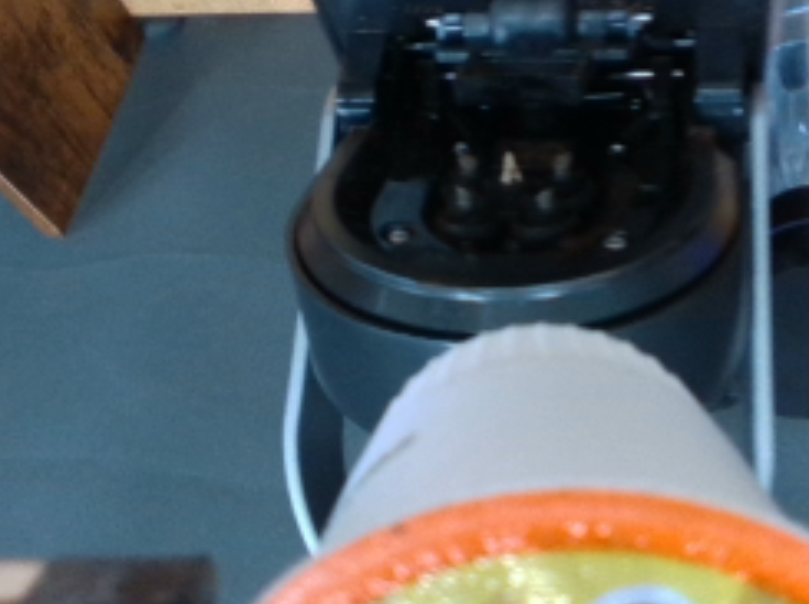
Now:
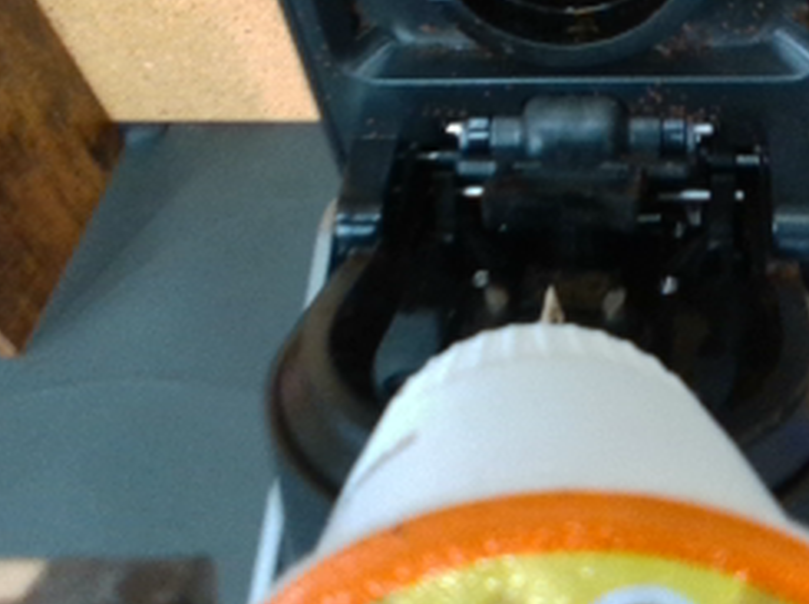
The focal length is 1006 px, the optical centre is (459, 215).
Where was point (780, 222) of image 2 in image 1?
[702, 94]
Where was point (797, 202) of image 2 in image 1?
[716, 78]
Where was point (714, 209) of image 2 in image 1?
[657, 86]
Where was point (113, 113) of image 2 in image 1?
[132, 8]
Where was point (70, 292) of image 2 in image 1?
[105, 177]
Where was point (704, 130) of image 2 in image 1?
[644, 18]
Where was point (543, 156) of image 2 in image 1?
[507, 45]
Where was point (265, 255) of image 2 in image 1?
[282, 139]
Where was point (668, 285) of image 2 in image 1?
[614, 150]
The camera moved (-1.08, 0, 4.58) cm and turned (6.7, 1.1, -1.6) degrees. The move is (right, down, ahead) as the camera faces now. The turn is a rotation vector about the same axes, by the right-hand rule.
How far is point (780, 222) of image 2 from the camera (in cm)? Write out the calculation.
Match in image 1: (702, 94)
Lens distortion: small
Corrected for the turn = (702, 94) rotated by (-6.7, -1.1, 1.6) degrees = (682, 219)
Shift in x = 682 - 780 = -98 px
Pixels from centre = 682 - 459 = 223 px
Depth = (focal length · move right - pixels from centre · move ahead) / shift = (1006 · (-1.08) - 223 · 4.58) / (-98) = (-1086.48 - 1021.34) / (-98) = -2107.82 / (-98) = 21.5 cm
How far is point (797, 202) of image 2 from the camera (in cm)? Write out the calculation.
Match in image 1: (716, 78)
Lens distortion: small
Corrected for the turn = (716, 78) rotated by (-6.7, -1.1, 1.6) degrees = (695, 204)
Shift in x = 695 - 797 = -102 px
Pixels from centre = 695 - 459 = 236 px
Depth = (focal length · move right - pixels from centre · move ahead) / shift = (1006 · (-1.08) - 236 · 4.58) / (-102) = (-1086.48 - 1080.88) / (-102) = -2167.36 / (-102) = 21.2 cm
